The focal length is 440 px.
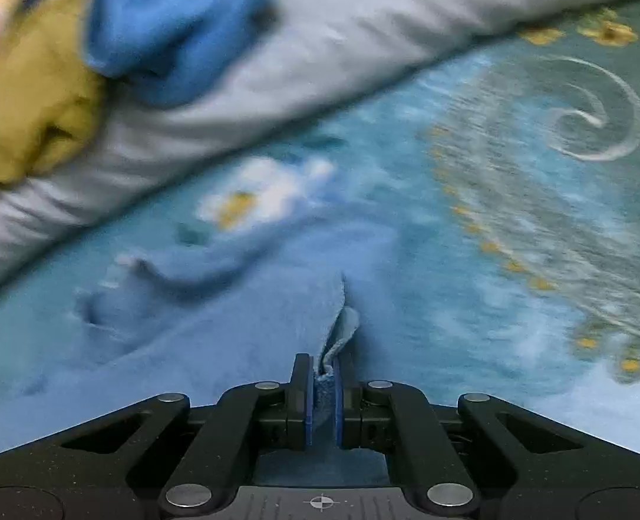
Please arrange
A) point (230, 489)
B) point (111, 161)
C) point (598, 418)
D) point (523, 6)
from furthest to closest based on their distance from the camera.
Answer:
1. point (111, 161)
2. point (523, 6)
3. point (598, 418)
4. point (230, 489)

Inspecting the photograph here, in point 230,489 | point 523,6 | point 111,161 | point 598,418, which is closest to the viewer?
point 230,489

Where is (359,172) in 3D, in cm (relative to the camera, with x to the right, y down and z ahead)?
(2.4, -5.3, 26.6)

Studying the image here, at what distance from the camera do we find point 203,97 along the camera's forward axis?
11.20 inches

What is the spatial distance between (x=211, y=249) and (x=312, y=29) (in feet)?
0.54

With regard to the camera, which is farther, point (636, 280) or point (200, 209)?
point (200, 209)

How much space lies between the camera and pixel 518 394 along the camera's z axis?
0.18 meters

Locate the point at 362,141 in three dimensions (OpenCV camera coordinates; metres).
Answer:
(0.027, -0.076, 0.275)

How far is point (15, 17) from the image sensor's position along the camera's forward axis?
70.4 centimetres

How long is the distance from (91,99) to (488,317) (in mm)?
293

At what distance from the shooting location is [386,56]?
0.872 ft

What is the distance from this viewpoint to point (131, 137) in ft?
0.97

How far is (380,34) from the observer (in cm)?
26.0

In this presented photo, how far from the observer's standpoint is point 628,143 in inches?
8.06

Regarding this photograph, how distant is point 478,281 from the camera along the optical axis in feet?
0.70

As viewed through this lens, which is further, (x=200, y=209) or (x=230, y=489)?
(x=200, y=209)

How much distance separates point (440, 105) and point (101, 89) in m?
0.24

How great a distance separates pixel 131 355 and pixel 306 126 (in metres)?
0.19

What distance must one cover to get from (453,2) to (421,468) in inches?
11.11

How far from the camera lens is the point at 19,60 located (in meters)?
0.36

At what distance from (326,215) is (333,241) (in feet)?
0.07

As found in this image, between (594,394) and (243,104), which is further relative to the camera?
(243,104)

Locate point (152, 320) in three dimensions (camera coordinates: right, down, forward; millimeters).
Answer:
(-105, 38, 260)
